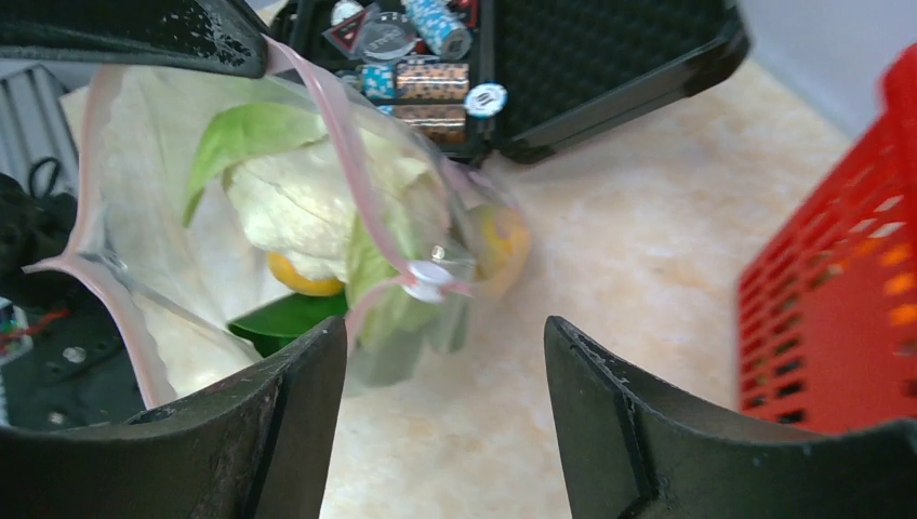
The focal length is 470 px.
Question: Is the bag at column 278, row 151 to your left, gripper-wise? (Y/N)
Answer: Y.

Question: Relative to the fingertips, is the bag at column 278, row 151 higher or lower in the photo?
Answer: Higher.

